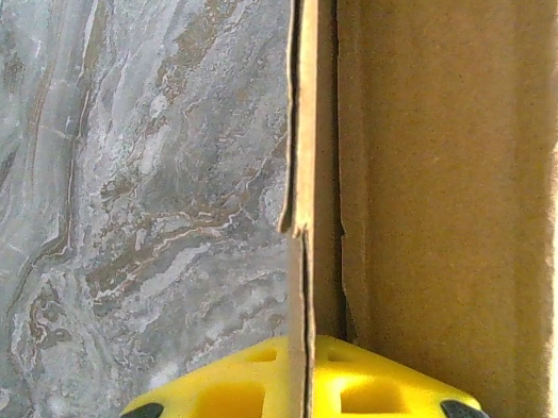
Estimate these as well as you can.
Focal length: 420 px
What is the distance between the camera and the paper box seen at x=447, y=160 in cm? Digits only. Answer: 6.9
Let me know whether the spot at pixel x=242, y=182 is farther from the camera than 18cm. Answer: yep
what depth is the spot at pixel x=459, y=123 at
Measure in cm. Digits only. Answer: 6.7
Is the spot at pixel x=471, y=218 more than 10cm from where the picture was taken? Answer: nope
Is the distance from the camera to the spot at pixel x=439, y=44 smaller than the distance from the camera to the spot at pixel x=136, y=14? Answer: yep
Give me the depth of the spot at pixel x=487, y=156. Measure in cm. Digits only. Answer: 6.3
